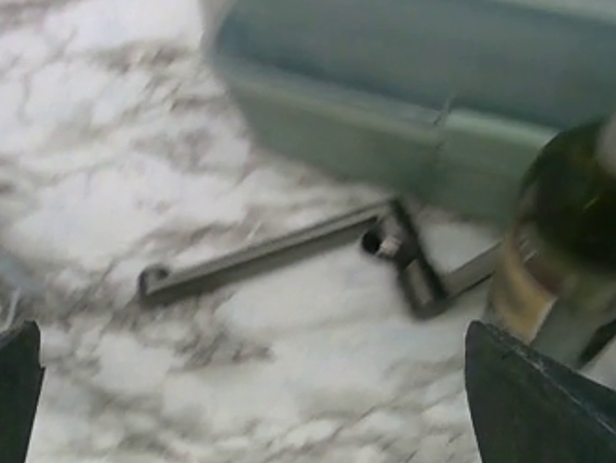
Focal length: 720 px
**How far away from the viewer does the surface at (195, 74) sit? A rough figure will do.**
~61 cm

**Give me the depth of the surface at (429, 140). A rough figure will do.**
~42 cm

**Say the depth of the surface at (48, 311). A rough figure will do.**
~52 cm

